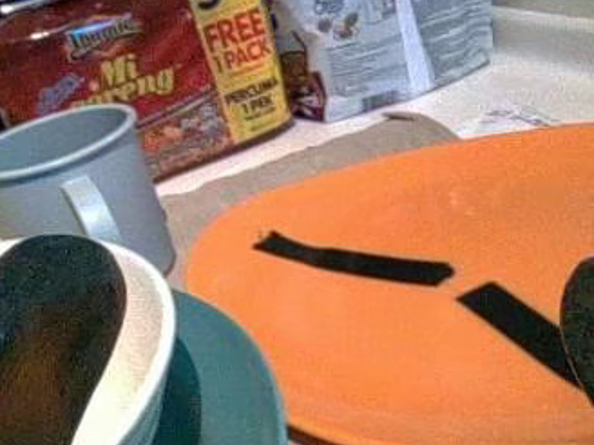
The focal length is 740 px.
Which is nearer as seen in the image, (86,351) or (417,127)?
(86,351)

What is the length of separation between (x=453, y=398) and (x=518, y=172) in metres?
0.161

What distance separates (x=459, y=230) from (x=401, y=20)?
0.696 feet

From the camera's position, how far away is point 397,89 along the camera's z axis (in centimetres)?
51.3

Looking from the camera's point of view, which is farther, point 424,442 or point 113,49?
point 113,49

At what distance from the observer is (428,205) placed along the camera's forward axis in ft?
1.187

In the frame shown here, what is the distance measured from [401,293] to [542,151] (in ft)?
0.406

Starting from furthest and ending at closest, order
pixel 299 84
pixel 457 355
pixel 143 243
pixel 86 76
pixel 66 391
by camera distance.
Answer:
1. pixel 299 84
2. pixel 86 76
3. pixel 143 243
4. pixel 457 355
5. pixel 66 391

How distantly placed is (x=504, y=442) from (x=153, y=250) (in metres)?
0.200

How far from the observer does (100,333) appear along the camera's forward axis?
93 millimetres

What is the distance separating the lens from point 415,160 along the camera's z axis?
39.9 cm

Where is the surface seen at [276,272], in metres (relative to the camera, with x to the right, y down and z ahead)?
(-0.009, 0.022, 0.336)

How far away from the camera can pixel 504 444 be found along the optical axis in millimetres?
214

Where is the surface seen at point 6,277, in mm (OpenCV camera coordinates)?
(-31, 6, 80)

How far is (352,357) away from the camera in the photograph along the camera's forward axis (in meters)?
0.272

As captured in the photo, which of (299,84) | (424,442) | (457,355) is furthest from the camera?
(299,84)

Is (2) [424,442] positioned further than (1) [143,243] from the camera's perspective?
No

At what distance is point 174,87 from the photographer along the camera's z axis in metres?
0.471

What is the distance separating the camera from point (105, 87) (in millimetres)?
454

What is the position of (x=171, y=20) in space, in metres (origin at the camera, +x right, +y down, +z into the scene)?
(-0.079, -0.126, 0.458)

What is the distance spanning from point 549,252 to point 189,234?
0.625 feet

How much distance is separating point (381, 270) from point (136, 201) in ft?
0.393

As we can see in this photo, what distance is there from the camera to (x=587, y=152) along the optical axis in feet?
1.176
